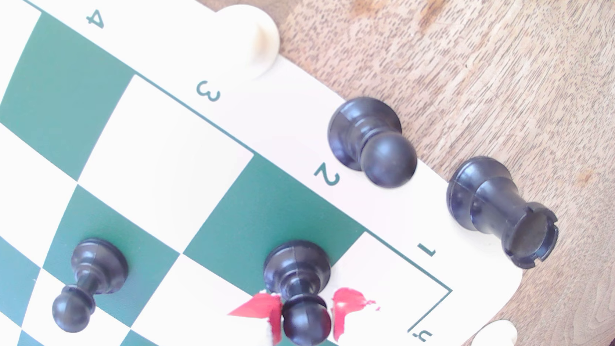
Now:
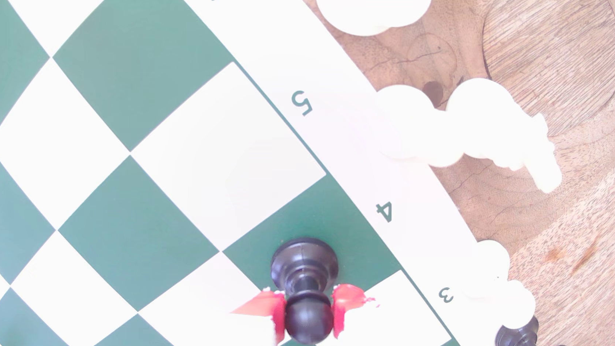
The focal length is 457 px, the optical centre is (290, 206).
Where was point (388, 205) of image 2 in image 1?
[97, 13]
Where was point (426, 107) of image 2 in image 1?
out of view
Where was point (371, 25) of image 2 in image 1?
out of view
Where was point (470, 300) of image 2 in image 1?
[249, 92]
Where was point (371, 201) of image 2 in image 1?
[81, 17]
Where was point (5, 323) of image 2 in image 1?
out of view
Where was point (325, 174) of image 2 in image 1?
[41, 13]
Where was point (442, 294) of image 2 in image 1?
[202, 91]
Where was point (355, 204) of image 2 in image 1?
[69, 26]
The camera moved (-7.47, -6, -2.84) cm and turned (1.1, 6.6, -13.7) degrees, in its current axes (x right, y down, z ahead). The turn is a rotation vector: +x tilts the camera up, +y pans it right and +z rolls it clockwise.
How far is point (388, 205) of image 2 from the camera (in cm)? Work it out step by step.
Same point in image 1: (97, 13)
Lens distortion: too large to triangulate
Estimated depth: about 12.1 cm
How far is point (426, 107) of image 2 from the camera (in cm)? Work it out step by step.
Same point in image 1: out of view, so can't triangulate
Estimated depth: about 10.8 cm
